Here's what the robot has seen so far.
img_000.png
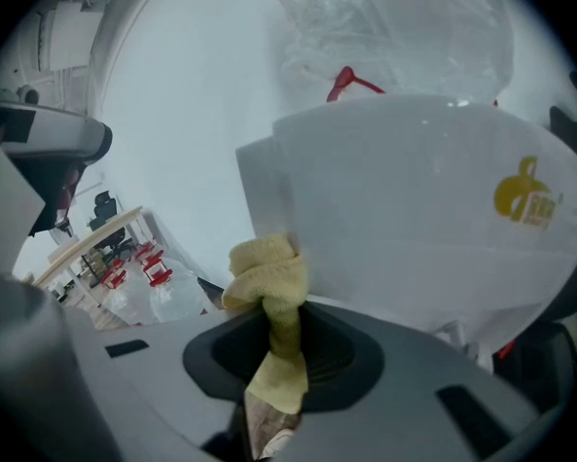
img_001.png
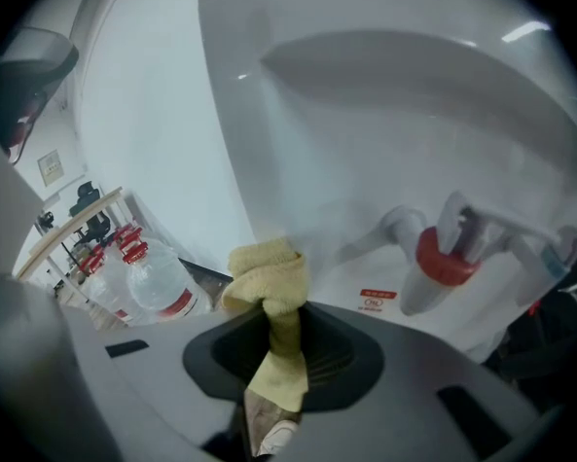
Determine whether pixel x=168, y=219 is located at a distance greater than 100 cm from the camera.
Nope.
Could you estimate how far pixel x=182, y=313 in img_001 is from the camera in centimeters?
Approximately 51.8 cm.
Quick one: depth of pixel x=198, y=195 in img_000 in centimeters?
Approximately 52.8 cm.
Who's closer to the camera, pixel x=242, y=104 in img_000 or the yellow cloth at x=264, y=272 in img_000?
The yellow cloth at x=264, y=272 in img_000.
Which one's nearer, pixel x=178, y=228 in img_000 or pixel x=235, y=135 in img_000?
Pixel x=235, y=135 in img_000.
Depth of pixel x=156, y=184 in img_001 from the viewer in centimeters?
Approximately 55.4 cm.
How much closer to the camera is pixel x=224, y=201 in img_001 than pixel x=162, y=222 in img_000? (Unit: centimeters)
40.7 cm.
